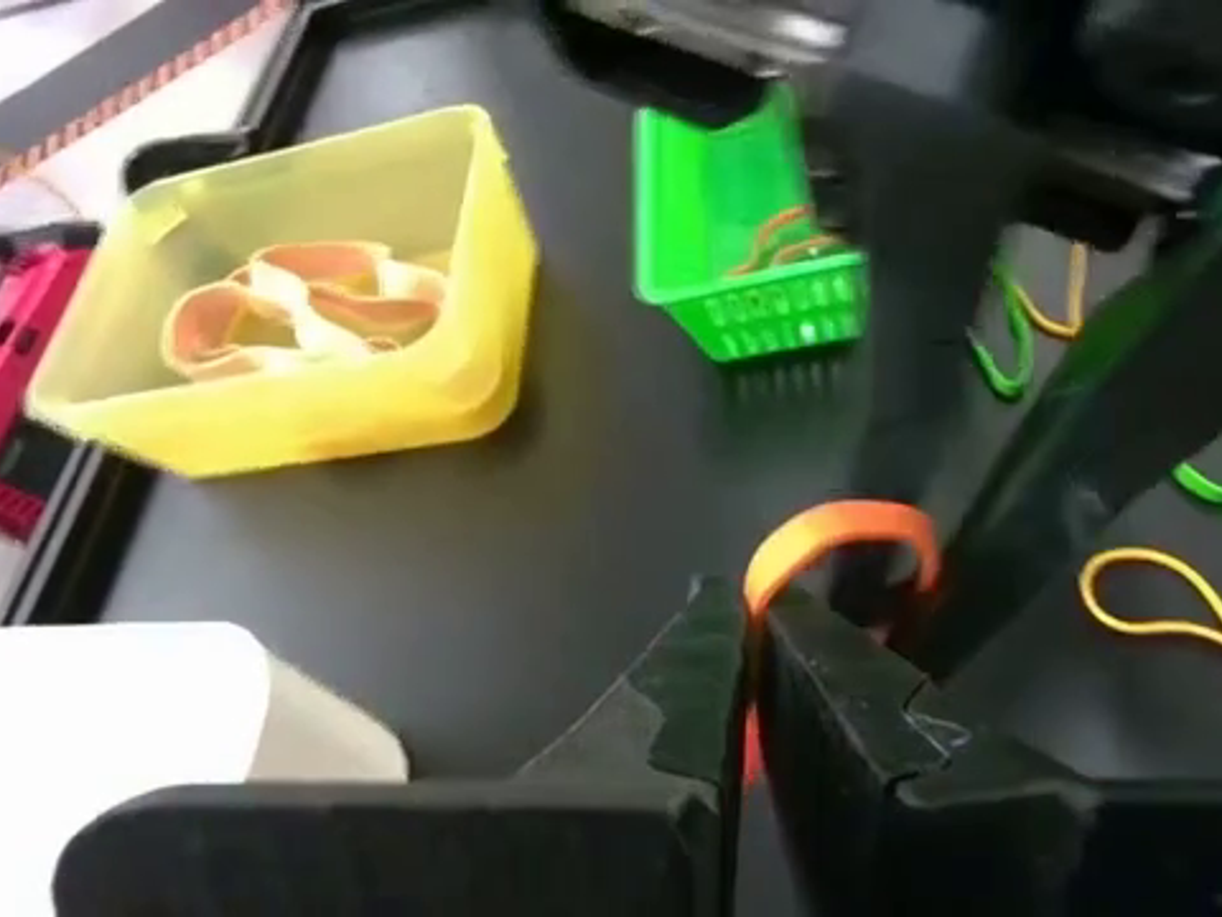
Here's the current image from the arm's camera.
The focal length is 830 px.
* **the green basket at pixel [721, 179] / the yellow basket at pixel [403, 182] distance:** 5.5 inches
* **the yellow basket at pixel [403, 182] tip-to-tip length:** 8.0 inches
